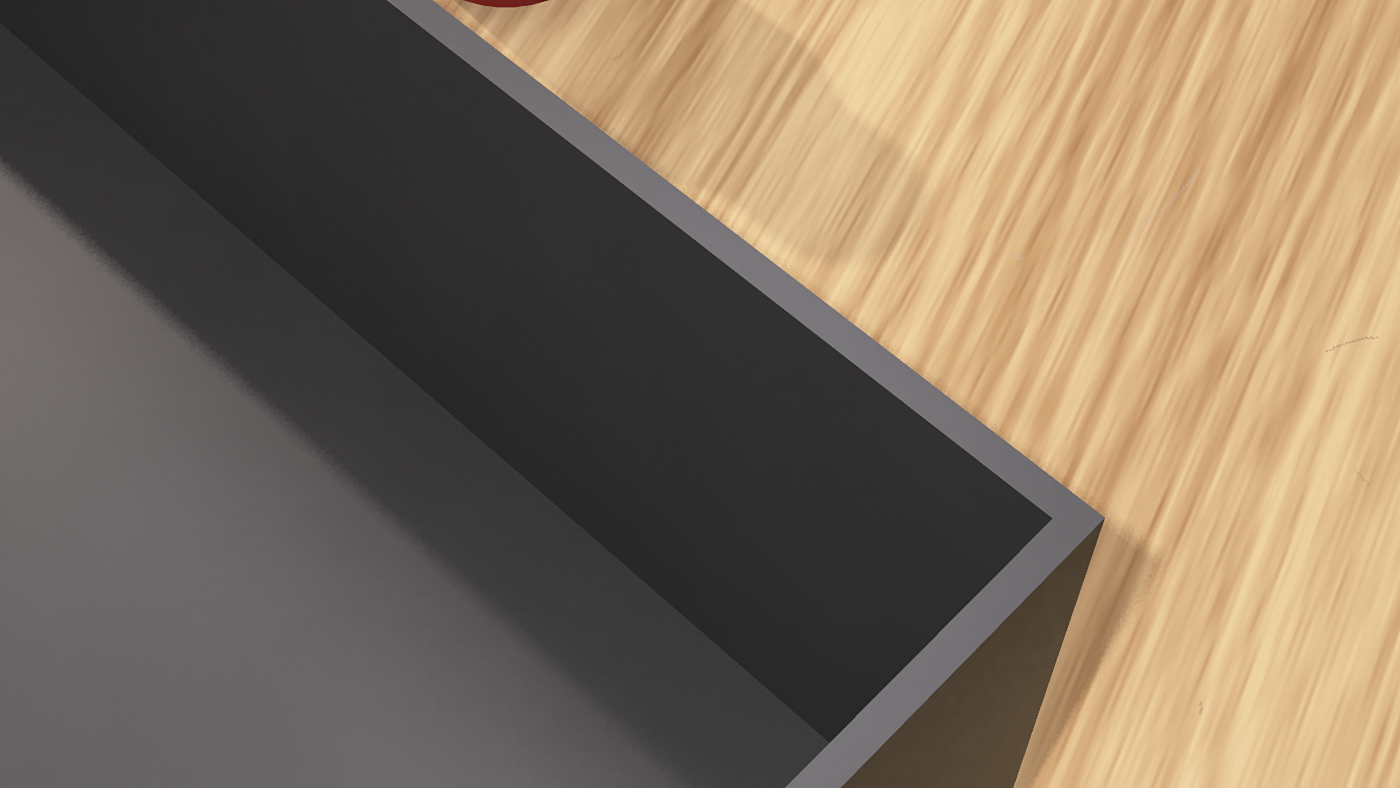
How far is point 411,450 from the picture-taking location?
410 millimetres

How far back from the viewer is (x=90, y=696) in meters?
0.382

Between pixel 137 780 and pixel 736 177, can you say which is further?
pixel 736 177

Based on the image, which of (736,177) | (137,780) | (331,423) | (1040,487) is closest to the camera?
(1040,487)

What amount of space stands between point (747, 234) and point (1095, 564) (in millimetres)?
99

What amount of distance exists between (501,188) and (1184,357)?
16.1 centimetres

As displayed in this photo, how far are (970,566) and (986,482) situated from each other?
22 mm

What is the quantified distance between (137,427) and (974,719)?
0.195 m

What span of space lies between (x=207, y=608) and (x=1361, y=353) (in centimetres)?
22.7

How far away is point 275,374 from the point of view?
16.48 inches

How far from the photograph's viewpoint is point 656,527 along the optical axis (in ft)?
1.222

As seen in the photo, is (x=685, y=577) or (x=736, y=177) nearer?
(x=685, y=577)

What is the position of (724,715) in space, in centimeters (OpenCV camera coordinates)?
(0.4, 5.7, 38.1)

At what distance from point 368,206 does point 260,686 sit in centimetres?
8.7

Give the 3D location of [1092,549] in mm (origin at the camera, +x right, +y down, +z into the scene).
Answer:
(50, 20, 276)

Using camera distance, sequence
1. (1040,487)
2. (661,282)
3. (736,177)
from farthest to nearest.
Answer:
(736,177)
(661,282)
(1040,487)

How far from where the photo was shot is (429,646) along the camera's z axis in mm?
388

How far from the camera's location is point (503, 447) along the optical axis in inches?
15.91

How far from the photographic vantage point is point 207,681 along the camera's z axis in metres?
0.384

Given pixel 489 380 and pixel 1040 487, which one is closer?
pixel 1040 487

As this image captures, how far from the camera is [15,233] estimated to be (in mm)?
436

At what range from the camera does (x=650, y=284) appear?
1.020 ft

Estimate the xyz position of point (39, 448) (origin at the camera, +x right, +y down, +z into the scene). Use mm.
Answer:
(-125, 10, 409)
